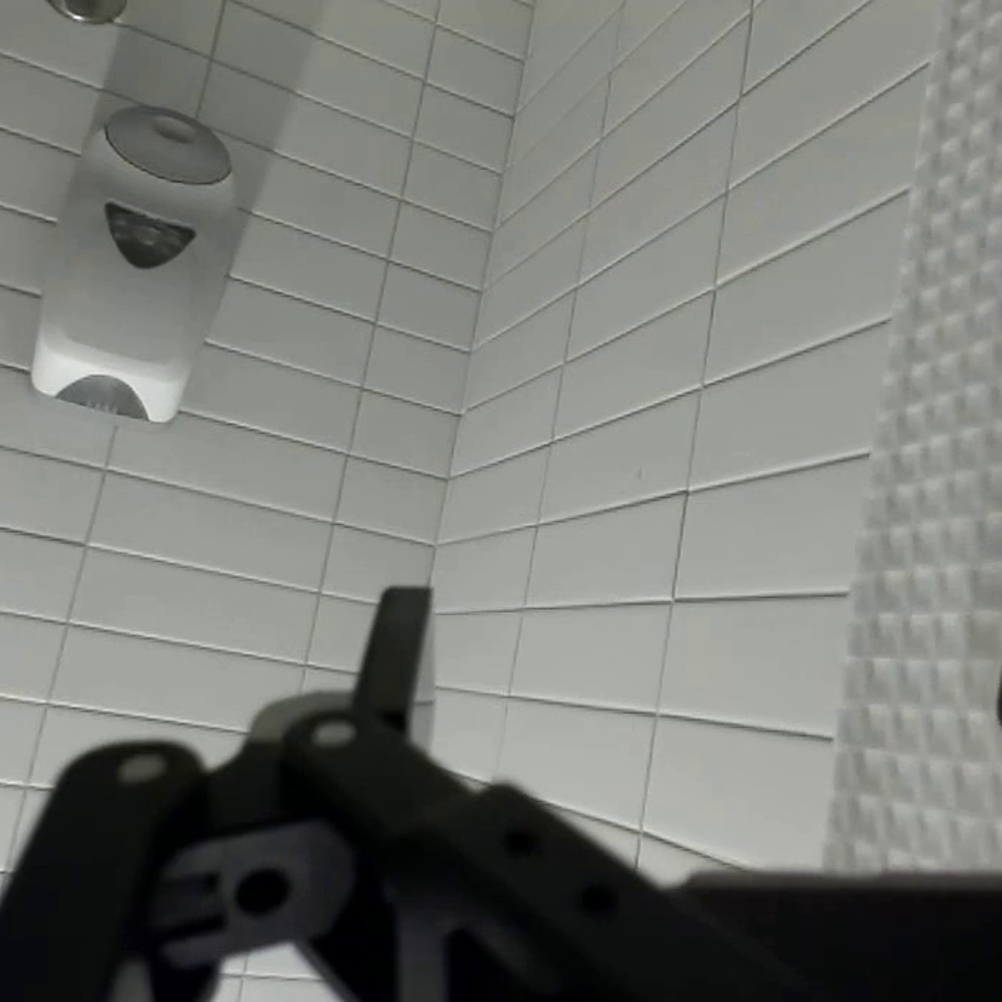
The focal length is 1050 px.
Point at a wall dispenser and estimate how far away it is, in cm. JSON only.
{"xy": [149, 226], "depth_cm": 91.3}
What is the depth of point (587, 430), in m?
0.86
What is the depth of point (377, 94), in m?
1.16
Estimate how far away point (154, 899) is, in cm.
9.4
